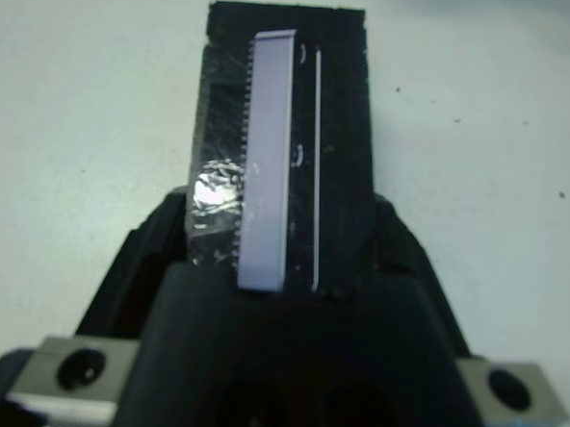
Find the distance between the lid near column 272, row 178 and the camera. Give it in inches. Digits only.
3.5

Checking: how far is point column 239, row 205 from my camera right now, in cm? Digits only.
8.6

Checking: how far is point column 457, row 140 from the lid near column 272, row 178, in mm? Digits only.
116

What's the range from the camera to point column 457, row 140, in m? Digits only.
0.151

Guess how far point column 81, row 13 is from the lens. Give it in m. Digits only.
0.156

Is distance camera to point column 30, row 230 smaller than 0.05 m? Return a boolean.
false

